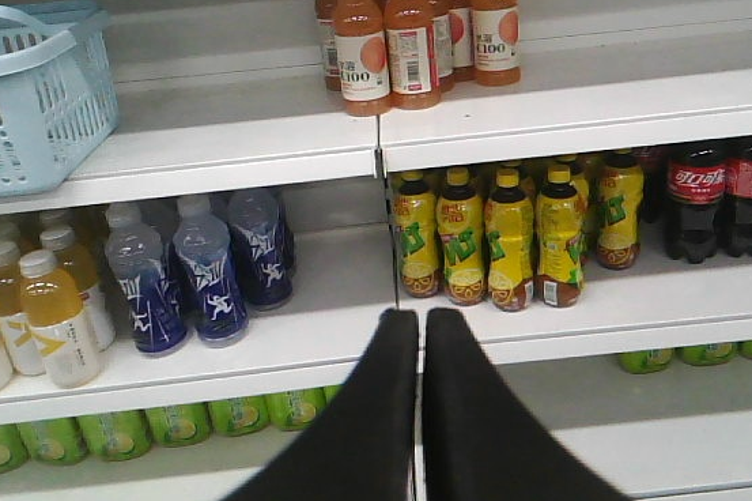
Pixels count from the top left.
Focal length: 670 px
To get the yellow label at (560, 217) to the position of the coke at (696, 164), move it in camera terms 0.205 m to the right, 0.073 m up and 0.063 m forward.
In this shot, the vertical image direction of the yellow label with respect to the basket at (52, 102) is down.
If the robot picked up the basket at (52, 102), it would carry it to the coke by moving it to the right in the frame.
